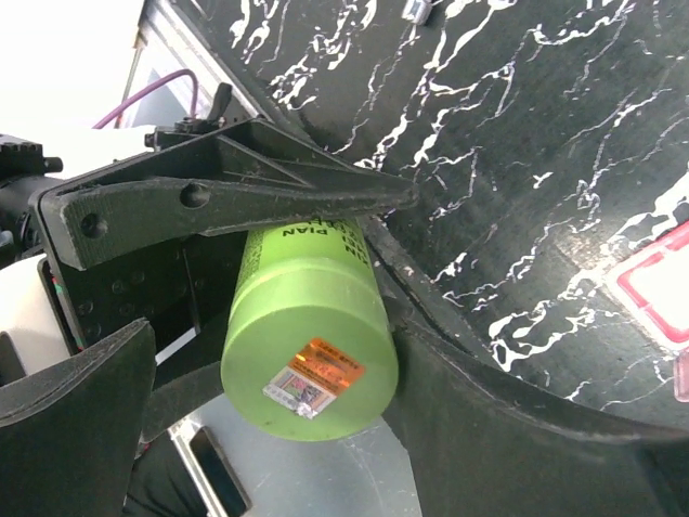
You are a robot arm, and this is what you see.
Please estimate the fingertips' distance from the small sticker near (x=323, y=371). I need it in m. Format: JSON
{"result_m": 0.03}
